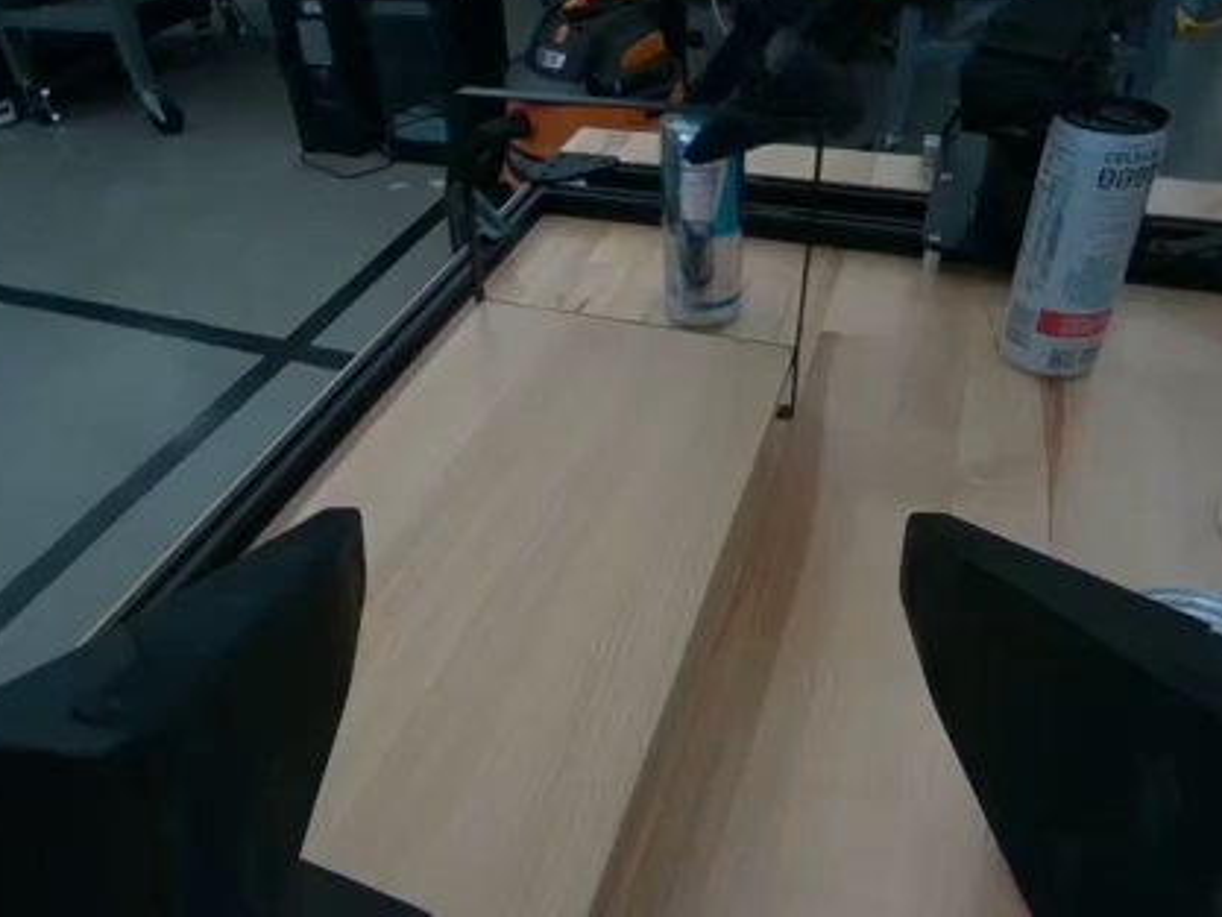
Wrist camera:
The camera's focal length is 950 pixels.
lens-to-can at pixel (1103,153) distance	490 millimeters
physical length of the can at pixel (1103,153)	160 millimeters
